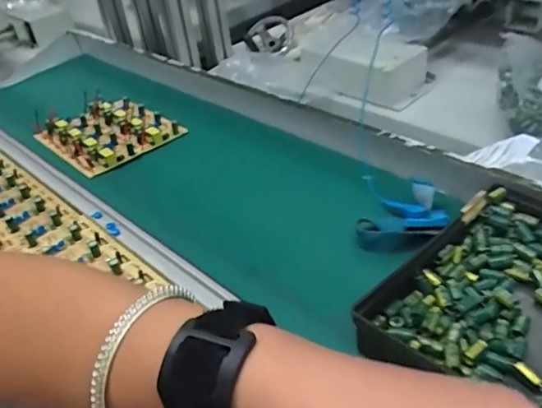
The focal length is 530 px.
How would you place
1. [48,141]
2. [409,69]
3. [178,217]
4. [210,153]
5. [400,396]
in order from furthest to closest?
[409,69]
[48,141]
[210,153]
[178,217]
[400,396]

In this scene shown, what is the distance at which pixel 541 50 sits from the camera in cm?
68.1

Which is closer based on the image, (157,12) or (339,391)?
(339,391)

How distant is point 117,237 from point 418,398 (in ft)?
1.09

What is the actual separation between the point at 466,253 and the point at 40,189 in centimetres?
42.0

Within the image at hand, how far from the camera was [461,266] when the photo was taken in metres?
0.35

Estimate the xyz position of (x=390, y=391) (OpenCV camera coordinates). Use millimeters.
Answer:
(43, 67, 188)

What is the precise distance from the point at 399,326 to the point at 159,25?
95.9 cm

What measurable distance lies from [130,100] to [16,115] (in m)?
0.21

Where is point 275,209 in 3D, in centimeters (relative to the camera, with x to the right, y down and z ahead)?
(0.4, 0.5, 50.8)

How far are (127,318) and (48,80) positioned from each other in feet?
2.20

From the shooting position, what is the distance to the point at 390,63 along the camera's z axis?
0.79 m

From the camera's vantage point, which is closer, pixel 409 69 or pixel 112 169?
pixel 112 169

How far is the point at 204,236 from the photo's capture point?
487 millimetres

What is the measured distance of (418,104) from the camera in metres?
0.83

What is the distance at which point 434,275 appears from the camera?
1.115 ft

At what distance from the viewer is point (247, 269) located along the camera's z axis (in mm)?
506

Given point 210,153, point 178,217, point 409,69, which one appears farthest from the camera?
point 409,69

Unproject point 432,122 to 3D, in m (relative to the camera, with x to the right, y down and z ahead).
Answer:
(0.255, -0.129, 0.831)

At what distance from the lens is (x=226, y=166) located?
0.52 meters

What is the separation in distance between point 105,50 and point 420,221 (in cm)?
61.3

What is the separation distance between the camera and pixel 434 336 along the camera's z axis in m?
0.30

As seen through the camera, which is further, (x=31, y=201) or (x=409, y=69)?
(x=409, y=69)
